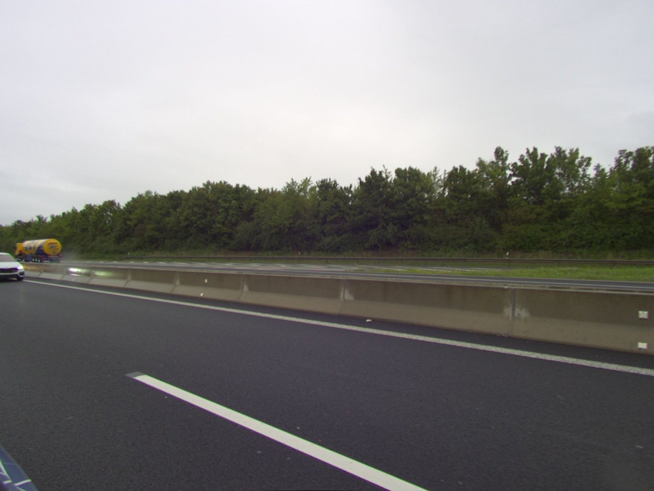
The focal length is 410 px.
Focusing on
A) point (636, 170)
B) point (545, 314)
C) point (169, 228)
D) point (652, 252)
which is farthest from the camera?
point (169, 228)

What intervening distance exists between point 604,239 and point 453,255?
14.0m

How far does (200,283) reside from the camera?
12.6 m

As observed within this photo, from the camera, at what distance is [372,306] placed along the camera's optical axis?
8.48 meters

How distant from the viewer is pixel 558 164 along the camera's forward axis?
44.9m

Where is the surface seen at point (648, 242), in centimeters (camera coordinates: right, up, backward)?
(2913, 26, -3811)

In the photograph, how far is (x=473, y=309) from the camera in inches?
286

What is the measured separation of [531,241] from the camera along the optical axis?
138 ft

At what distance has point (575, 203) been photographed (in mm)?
43503

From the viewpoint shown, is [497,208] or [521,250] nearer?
[521,250]

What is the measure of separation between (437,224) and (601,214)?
15603 mm

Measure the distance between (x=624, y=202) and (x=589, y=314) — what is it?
42.7 m

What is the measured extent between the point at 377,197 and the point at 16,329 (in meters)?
45.3

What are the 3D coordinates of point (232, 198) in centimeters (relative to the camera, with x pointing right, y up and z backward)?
(-1552, 746, -6624)

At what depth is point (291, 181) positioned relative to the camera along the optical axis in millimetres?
59613

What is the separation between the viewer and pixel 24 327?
7.93 meters

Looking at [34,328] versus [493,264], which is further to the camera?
[493,264]

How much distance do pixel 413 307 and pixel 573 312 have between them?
262 centimetres

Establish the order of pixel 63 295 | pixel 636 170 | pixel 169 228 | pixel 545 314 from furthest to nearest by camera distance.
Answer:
pixel 169 228, pixel 636 170, pixel 63 295, pixel 545 314

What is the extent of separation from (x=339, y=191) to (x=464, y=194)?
19.2 metres

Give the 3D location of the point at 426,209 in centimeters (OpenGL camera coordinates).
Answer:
(1178, 416, -4878)

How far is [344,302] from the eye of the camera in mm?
8981

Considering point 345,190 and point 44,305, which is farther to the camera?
point 345,190
